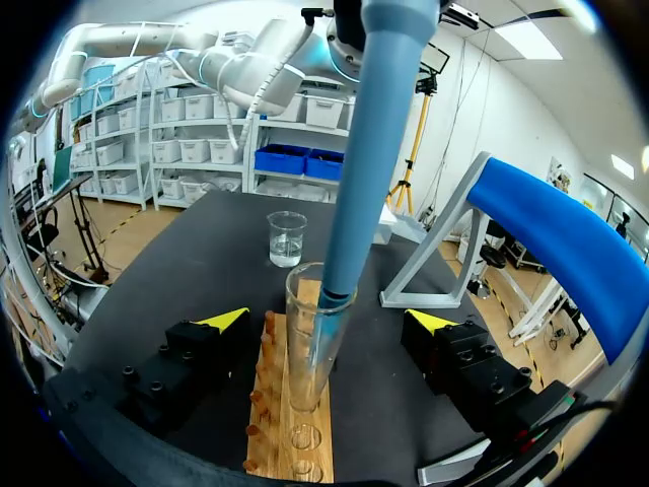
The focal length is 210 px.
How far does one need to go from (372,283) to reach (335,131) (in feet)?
4.74

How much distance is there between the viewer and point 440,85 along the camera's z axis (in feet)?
5.57

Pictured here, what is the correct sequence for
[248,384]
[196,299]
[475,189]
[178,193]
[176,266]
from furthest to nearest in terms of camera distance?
1. [178,193]
2. [176,266]
3. [196,299]
4. [475,189]
5. [248,384]

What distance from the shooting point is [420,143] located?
2.05 meters

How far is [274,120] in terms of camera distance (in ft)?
4.80

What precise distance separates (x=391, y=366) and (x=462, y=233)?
2733mm

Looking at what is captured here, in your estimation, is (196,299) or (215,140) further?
(215,140)

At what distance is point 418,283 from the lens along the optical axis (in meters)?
0.40

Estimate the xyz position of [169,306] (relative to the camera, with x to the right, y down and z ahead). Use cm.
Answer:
(-23.6, 10.3, 24.0)

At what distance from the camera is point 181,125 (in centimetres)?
139.9

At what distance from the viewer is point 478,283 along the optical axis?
1.64 metres

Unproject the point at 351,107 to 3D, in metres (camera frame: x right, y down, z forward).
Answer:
(0.171, -0.993, 1.415)

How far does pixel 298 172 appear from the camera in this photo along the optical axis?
64.97 inches

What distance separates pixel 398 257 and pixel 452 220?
0.743 ft

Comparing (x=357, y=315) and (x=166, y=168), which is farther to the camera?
(x=166, y=168)

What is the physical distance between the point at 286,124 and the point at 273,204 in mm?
1173

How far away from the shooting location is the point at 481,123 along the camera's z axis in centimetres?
188.1

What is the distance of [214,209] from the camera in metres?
0.51

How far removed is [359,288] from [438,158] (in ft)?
7.79

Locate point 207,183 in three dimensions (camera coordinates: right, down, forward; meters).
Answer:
(-1.144, -0.508, 1.738)

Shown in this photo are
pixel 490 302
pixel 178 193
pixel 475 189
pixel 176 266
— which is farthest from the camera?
pixel 178 193

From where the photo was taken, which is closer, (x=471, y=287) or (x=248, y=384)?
(x=248, y=384)

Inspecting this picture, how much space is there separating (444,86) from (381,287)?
2526 millimetres
